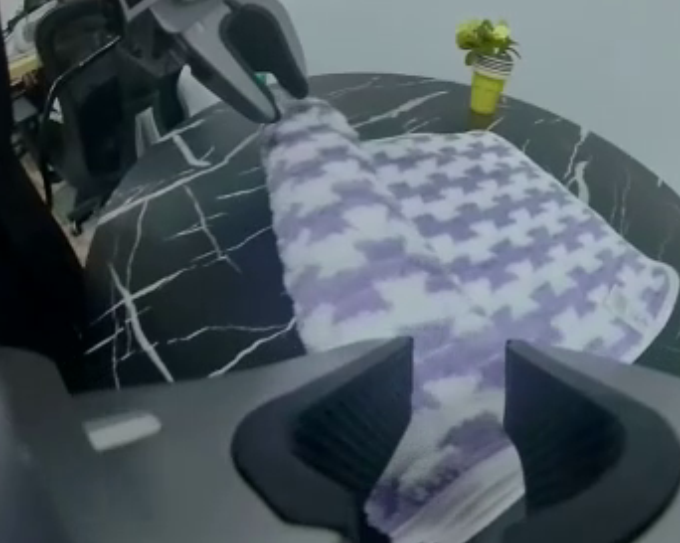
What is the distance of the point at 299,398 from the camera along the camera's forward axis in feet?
0.244

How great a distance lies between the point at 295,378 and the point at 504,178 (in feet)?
1.041

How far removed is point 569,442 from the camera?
60mm

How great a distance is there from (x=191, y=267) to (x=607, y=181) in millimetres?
517

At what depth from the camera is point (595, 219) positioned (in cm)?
24.3

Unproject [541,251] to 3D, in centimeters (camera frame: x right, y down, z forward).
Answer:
(17.3, -1.0, 22.3)

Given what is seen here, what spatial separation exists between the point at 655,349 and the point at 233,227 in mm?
374

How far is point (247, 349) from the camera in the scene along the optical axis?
8.19 inches

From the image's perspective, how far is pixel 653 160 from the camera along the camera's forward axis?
60.0 cm

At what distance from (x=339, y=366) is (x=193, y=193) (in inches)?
10.88

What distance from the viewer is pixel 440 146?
0.341 m

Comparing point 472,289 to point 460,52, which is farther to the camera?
point 460,52

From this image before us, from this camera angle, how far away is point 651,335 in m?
0.157

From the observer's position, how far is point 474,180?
29.4 cm

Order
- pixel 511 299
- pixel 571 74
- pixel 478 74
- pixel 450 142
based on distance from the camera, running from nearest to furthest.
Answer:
1. pixel 511 299
2. pixel 450 142
3. pixel 478 74
4. pixel 571 74

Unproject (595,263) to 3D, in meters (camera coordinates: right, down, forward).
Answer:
(0.226, 0.005, 0.208)

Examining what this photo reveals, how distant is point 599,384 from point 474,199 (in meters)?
0.250

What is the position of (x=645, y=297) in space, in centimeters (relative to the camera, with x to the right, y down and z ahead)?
(25.6, 4.2, 17.7)

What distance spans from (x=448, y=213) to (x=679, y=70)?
1.014 metres

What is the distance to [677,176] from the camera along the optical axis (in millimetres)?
584

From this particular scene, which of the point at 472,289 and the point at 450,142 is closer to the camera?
the point at 472,289

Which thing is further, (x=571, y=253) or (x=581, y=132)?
(x=581, y=132)

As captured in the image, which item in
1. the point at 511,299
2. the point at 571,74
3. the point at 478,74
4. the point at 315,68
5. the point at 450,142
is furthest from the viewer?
the point at 315,68
